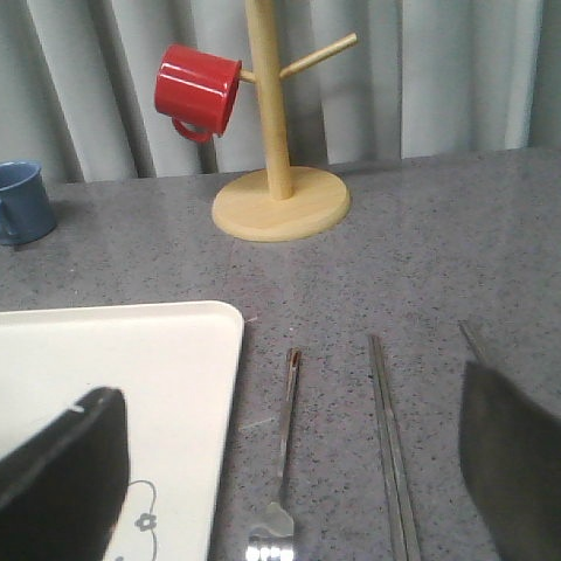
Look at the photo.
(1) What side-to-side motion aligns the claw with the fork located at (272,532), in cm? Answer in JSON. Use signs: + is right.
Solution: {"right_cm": -1.1}
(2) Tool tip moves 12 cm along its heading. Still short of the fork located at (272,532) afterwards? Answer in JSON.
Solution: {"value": true}
